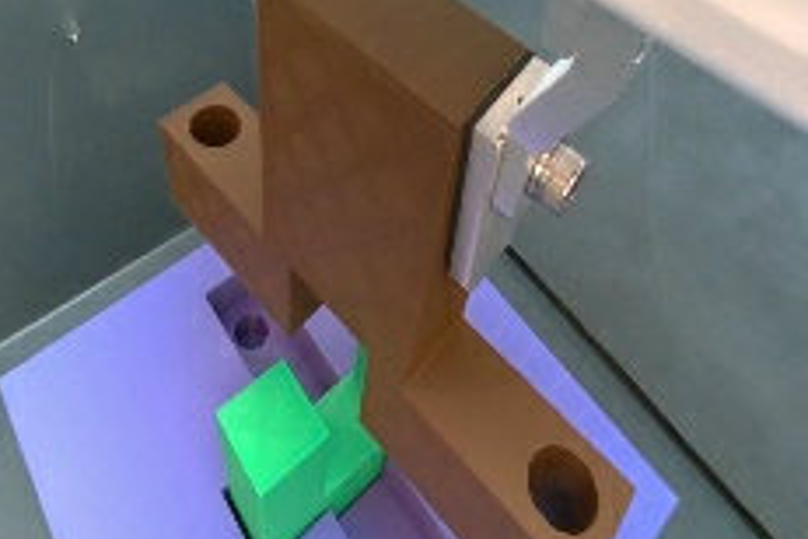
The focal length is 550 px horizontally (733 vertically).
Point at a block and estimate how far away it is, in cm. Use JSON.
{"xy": [274, 439], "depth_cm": 19.5}
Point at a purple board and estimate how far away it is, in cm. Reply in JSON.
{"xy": [113, 425], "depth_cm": 24.9}
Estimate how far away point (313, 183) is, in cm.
14.2
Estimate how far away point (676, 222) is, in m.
0.332
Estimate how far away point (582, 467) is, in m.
0.148
